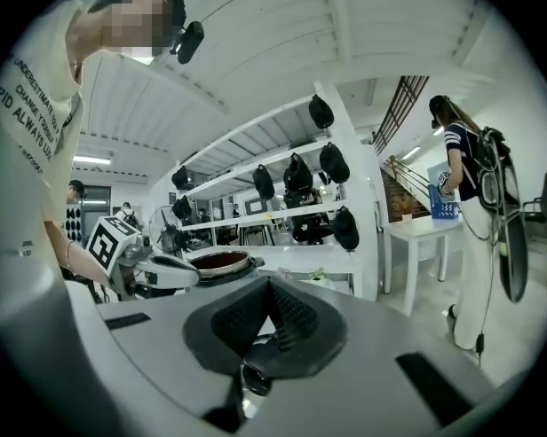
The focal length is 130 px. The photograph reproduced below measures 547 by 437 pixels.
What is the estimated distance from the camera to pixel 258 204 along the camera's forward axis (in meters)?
1.251

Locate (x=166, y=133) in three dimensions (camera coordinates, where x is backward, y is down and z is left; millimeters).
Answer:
(-1896, -1637, 2077)

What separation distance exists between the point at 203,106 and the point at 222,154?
109.5 centimetres

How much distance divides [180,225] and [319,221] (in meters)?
1.936

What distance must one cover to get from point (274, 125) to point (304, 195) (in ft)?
2.584

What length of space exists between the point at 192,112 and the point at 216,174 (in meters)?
1.157

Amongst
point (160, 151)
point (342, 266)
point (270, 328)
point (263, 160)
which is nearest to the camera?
point (270, 328)

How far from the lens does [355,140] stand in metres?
1.046

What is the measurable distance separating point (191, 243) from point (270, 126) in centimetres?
514.1

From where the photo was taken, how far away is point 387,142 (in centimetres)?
355.4

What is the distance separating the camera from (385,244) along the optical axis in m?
1.132

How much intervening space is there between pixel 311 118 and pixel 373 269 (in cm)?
151.3

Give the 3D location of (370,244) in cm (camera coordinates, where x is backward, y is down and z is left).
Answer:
(-105.1, 23.7, -87.1)

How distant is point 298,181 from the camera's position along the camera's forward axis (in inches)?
32.72

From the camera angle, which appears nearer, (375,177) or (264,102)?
(264,102)

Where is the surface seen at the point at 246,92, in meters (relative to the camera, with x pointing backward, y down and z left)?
(-1.525, -1.886, 0.400)

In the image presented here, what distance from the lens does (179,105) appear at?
1.411 meters

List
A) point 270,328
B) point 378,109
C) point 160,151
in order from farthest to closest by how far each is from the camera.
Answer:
point 378,109
point 160,151
point 270,328

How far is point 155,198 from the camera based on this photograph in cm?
361.7

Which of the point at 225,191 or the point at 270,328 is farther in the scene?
the point at 225,191

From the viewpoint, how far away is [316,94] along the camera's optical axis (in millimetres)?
696

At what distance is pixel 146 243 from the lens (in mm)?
193

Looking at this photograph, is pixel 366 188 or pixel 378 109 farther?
pixel 378 109
